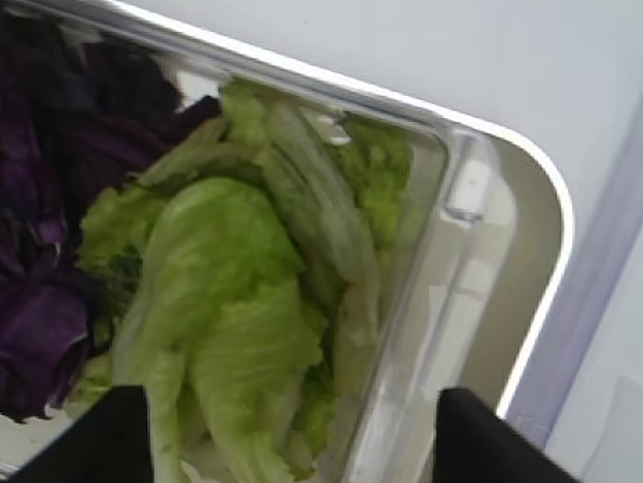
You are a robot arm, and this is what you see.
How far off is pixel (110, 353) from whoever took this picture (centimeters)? 19.8
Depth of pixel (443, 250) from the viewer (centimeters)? 22.0
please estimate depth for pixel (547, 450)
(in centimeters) 23.0
